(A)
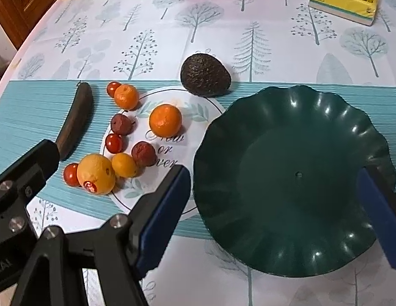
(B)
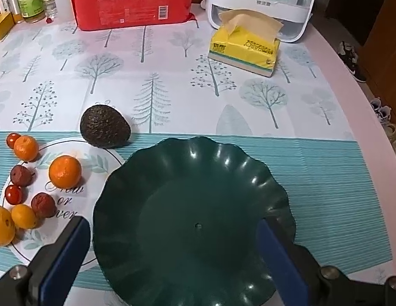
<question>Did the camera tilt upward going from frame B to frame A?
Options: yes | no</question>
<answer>no</answer>
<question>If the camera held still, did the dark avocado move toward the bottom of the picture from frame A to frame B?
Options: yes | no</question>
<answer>yes</answer>
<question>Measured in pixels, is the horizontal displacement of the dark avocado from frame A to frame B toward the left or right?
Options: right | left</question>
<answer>left</answer>
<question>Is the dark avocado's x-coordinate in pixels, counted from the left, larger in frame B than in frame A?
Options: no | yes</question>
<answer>no</answer>
